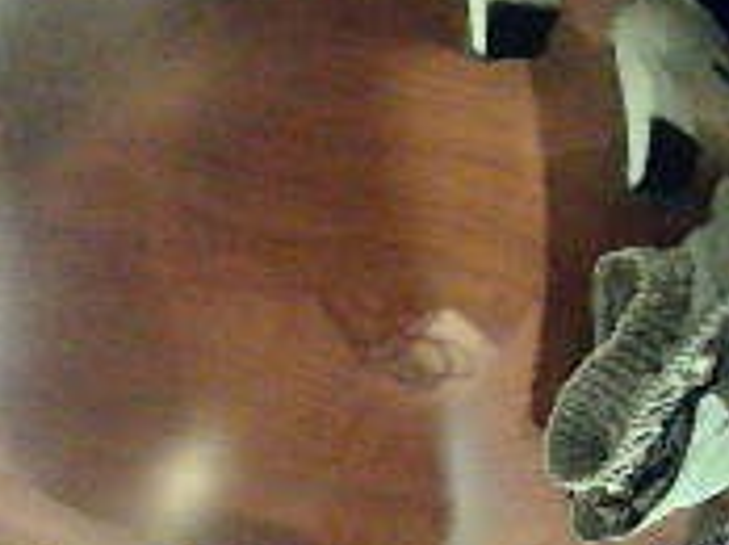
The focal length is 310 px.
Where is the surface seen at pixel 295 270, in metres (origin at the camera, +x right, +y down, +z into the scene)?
(-0.027, -0.002, 0.126)

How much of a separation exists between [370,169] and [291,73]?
0.166ft

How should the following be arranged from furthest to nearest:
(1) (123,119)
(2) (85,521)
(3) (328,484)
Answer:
1. (2) (85,521)
2. (3) (328,484)
3. (1) (123,119)

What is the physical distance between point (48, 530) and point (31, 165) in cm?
281.2

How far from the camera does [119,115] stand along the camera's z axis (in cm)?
11.4

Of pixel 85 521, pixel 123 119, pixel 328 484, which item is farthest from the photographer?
pixel 85 521

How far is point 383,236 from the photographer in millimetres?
127

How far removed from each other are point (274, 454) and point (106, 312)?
0.377 ft

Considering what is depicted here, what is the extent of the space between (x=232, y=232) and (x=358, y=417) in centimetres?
9.9

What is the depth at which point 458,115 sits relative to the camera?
4.88 inches

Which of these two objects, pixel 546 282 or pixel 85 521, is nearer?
pixel 546 282

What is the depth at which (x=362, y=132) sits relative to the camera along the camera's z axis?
123 millimetres

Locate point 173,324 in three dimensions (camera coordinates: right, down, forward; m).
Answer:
(-0.086, 0.021, 0.125)

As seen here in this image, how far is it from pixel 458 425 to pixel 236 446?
0.366 feet

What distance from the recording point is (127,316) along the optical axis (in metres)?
0.123

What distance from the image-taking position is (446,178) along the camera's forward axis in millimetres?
126

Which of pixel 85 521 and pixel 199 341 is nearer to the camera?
pixel 199 341

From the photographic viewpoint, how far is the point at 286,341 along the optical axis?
0.422 feet

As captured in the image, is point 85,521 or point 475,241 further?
point 85,521

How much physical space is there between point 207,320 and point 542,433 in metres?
0.173

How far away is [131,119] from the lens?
0.115 metres

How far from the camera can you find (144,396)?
0.127 m

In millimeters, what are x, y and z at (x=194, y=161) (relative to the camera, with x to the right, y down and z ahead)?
(-66, -50, 119)
